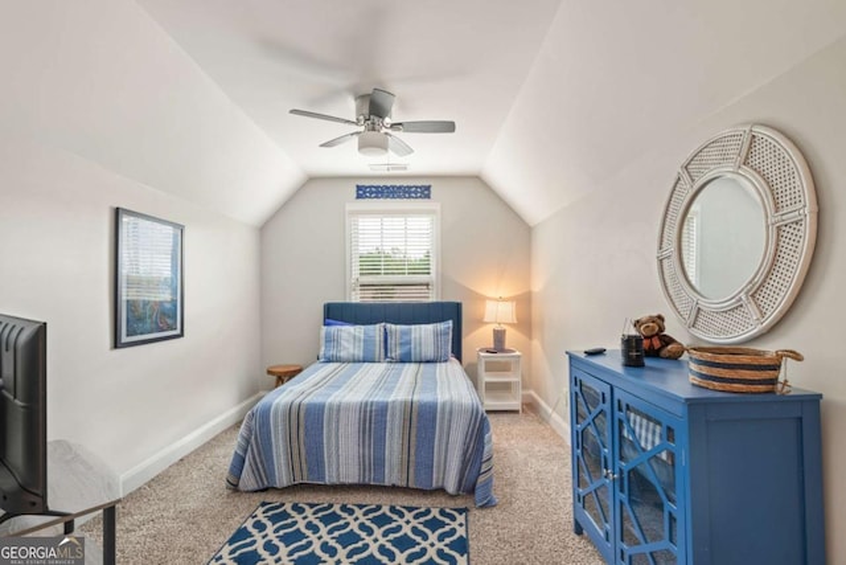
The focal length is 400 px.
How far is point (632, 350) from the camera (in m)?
1.726
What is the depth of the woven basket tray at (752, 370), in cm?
126.8
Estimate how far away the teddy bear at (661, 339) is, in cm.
189.3
